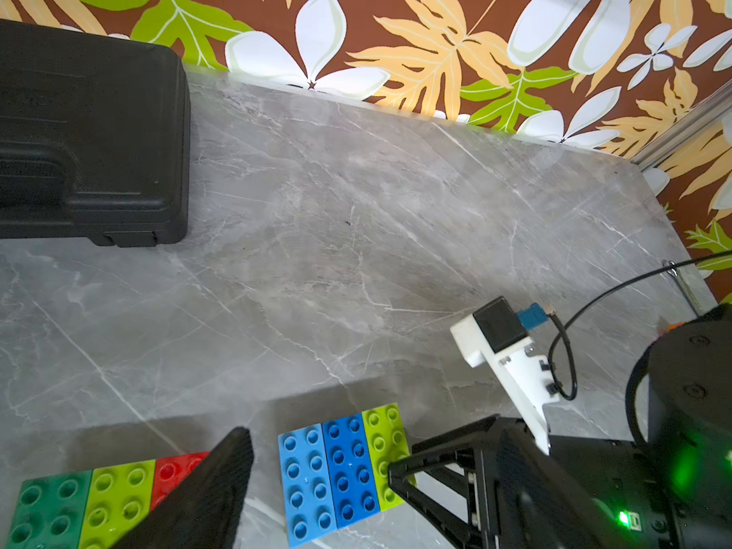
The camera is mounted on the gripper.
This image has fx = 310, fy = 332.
[request] Compute the depth of the spot at (x=19, y=428) in camera coordinates. (in cm)
[reply] 21.6
[request] Identify whichever of the spot at (x=14, y=43) and the spot at (x=155, y=503) lies farther from the camera.
[reply] spot at (x=14, y=43)
[request] Along the viewing direction, how far away is the spot at (x=708, y=80)? (in cm)
[reply] 52.2
